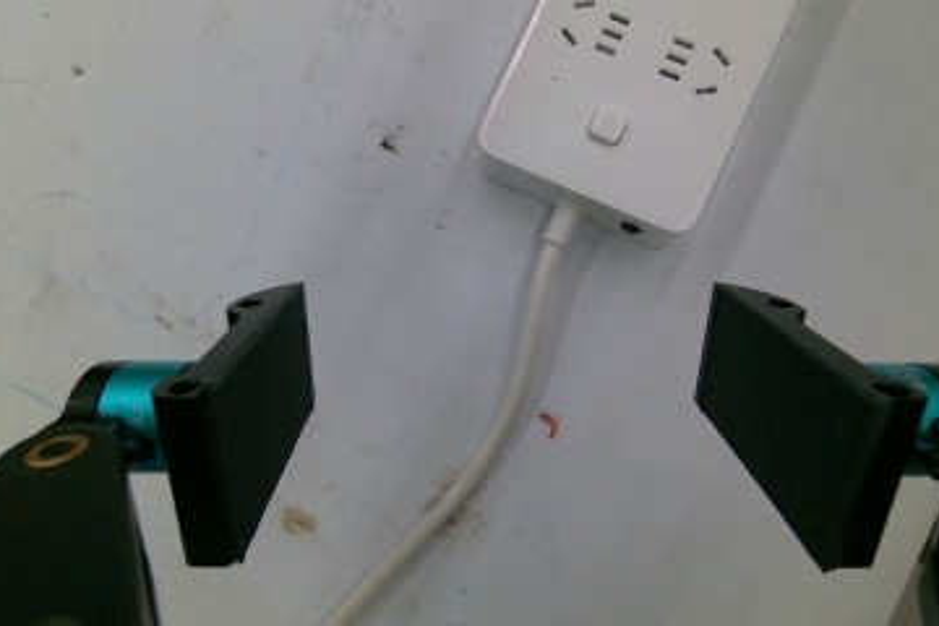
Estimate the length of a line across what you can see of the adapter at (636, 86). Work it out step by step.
Real span ≈ 8.5 cm
Edges: (524, 36), (736, 131)
Span in the image = √((736 - 524)² + (131 - 36)²) = 232 px
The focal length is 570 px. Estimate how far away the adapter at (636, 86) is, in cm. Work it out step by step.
Distance from the camera = focal length · real span / span in the image = 570 · 8.5 / 232 = 20.9 cm
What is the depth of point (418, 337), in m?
0.238
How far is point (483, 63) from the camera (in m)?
0.244
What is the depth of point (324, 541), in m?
0.236
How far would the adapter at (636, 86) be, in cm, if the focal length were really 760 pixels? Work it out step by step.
Distance from the camera = focal length · real span / span in the image = 760 · 8.5 / 232 = 27.8 cm
